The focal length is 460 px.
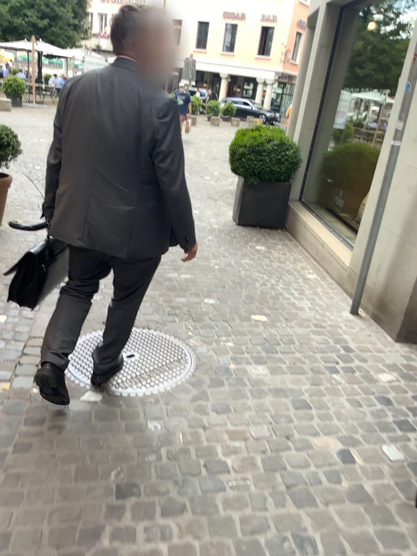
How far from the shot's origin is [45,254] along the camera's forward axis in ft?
6.65

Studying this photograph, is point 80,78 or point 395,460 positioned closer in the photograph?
point 80,78

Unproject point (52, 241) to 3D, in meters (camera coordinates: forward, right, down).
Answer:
(1.98, -0.67, -0.13)

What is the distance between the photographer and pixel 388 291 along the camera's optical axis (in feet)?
10.5

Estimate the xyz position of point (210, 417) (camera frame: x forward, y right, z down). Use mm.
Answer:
(2094, 13, 660)

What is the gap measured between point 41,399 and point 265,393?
106 cm

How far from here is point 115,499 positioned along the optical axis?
1597mm

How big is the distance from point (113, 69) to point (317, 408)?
174cm

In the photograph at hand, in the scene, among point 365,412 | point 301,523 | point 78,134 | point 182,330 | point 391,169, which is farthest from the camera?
point 391,169

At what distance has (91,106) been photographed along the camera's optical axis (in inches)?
64.8

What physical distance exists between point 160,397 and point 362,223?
205 cm

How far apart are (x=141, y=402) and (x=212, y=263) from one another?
2.17m

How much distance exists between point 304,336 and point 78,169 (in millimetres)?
1875

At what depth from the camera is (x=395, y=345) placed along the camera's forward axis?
116 inches

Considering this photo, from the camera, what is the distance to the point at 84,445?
1831 mm

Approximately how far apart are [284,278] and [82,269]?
2.39 metres

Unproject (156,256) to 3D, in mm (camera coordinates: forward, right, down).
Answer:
(1952, -218, -66)

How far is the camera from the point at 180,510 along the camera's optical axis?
1573 millimetres

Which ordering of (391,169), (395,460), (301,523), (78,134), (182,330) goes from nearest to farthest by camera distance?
(301,523) → (78,134) → (395,460) → (182,330) → (391,169)

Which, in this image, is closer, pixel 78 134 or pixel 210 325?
pixel 78 134

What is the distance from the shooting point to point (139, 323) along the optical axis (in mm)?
2957

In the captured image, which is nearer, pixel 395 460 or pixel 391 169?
pixel 395 460

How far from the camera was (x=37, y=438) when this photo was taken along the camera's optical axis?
1839 millimetres
